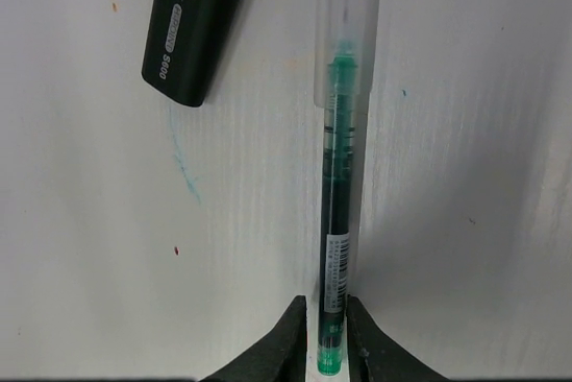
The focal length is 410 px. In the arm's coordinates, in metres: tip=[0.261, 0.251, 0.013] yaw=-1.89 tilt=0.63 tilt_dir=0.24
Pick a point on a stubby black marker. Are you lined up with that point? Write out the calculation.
Stubby black marker: at (189, 30)
Spot straight below the gripper: (326, 305)
Error right in the picture ≈ -0.040 m
Error up in the picture ≈ 0.091 m
Picture right, in the arm's axes = (cos(yaw), sin(yaw)) = (cos(-1.89), sin(-1.89)) = (-0.314, -0.949)
Picture up, in the arm's axes = (-sin(yaw), cos(yaw)) = (0.949, -0.314)
Move = error right × picture right + error up × picture up = -0.040 × (-0.314, -0.949) + 0.091 × (0.949, -0.314) = (0.099, 0.009) m
New position = tip + move = (0.261, 0.251) + (0.099, 0.009) = (0.360, 0.260) m
Length of the move = √(0.099² + 0.009²) = 0.099 m
Lined up (within 0.02 m)? 0.099 ≥ 0.02, so no
